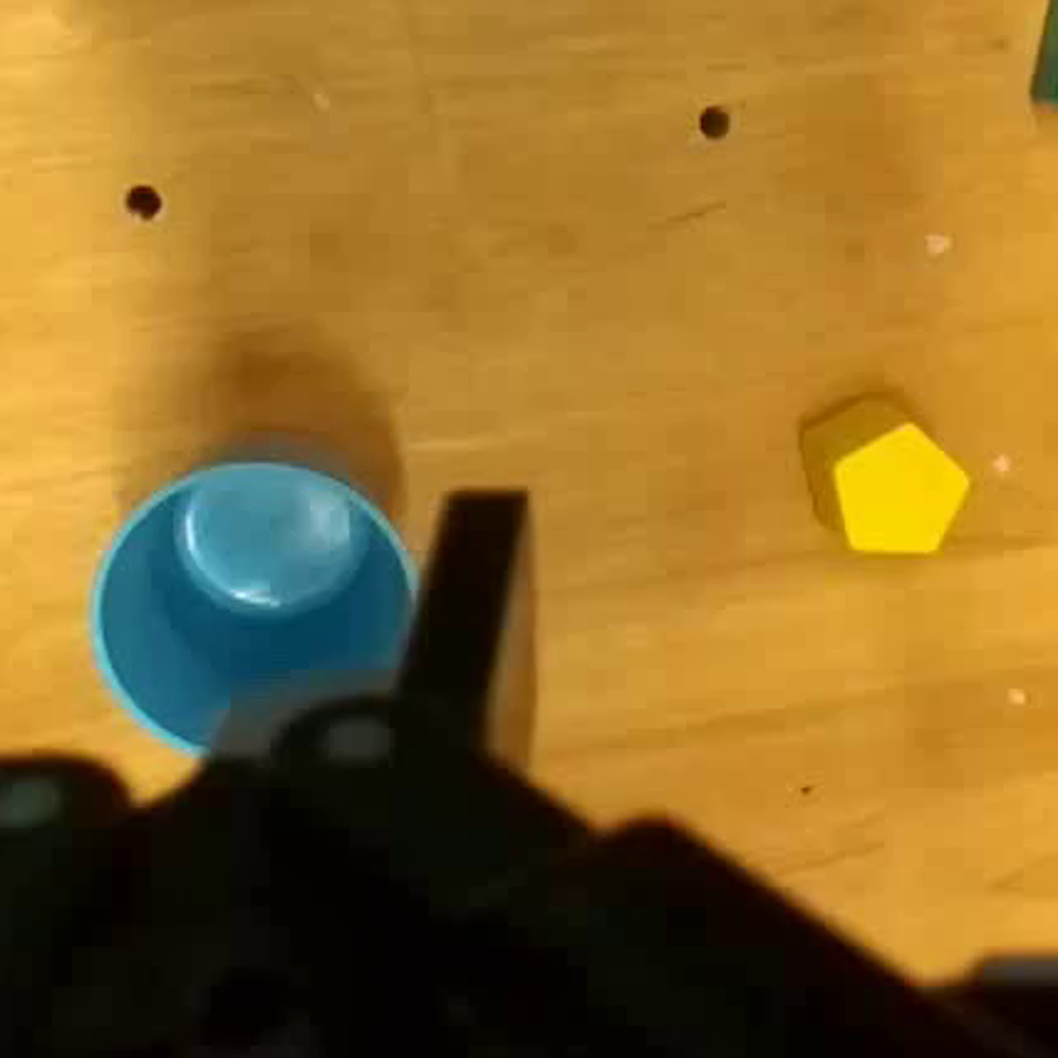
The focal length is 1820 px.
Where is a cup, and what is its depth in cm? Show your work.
Position in the image: (211, 620)
Opposite edges: (98, 661), (395, 530)
Apparent size = sqrt((395 - 98)^2 + (661 - 530)^2) = 325 px
Actual size ≈ 9.0 cm
Depth = focal length * actual size / apparent size = 1820 * 9.0 / 325 = 50.4 cm
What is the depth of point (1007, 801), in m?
0.566
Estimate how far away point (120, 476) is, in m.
0.505
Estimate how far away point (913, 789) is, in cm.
56.0
